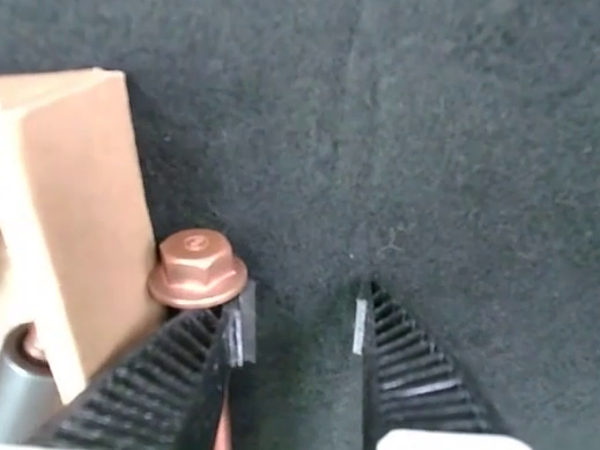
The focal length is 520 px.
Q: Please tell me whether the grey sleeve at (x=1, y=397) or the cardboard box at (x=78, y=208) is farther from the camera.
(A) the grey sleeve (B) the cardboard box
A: (A)
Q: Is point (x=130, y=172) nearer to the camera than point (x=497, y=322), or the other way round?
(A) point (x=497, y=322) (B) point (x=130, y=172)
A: (B)
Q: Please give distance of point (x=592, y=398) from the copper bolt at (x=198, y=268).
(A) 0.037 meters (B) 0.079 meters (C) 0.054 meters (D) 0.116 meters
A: (D)
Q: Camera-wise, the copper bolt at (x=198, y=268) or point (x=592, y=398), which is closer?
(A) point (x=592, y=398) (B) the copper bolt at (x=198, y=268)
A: (B)
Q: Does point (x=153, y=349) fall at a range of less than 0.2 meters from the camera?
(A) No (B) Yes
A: (B)
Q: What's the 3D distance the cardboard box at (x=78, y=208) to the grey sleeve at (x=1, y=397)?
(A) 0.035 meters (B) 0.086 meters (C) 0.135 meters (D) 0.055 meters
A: (D)
